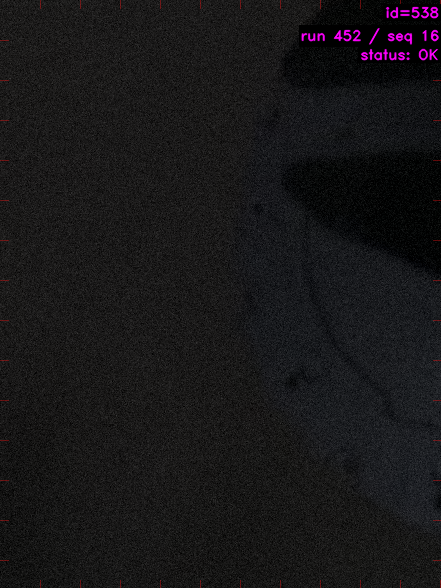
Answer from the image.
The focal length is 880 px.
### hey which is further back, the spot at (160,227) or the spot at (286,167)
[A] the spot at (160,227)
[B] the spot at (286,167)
[A]

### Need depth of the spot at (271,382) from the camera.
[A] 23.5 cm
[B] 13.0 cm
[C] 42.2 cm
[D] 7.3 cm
[B]

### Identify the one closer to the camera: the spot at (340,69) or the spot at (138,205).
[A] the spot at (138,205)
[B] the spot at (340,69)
[B]

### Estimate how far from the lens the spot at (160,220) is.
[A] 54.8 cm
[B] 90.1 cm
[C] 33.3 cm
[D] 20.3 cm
[D]

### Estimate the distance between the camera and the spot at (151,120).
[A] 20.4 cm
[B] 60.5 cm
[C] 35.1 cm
[A]

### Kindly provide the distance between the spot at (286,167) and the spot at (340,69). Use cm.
2.5 cm.

